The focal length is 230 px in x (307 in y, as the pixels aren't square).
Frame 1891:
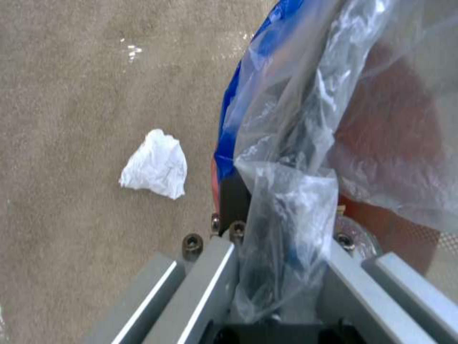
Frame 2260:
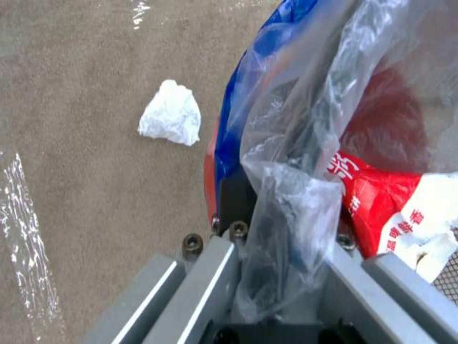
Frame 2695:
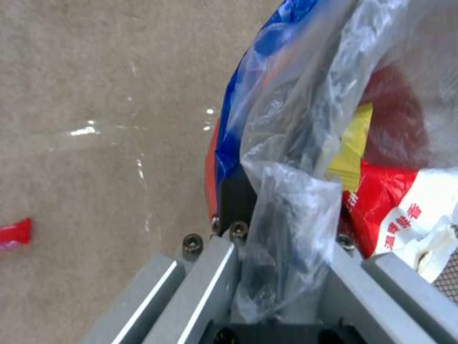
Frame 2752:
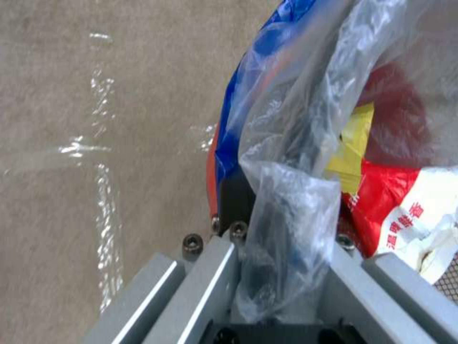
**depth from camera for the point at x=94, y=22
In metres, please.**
0.507 m.

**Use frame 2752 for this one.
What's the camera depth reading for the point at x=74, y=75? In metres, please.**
0.483 m.

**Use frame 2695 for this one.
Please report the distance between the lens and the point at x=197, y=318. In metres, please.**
0.069 m.

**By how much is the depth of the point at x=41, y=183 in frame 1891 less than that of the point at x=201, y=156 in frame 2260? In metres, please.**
0.113 m.

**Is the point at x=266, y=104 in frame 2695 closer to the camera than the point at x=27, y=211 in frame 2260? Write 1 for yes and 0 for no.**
1

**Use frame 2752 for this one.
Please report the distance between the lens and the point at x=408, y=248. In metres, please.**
0.137 m.

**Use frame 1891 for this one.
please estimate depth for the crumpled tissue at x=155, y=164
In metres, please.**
0.396 m.

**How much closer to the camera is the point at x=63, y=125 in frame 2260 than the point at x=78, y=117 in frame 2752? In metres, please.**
0.088 m.

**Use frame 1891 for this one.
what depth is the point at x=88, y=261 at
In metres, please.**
0.370 m.

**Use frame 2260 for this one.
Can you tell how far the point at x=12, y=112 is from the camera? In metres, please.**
0.362 m.

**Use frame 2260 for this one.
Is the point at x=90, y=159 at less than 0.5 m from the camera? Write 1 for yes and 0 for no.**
1

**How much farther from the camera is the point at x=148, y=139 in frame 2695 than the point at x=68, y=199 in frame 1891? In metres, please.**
0.072 m.

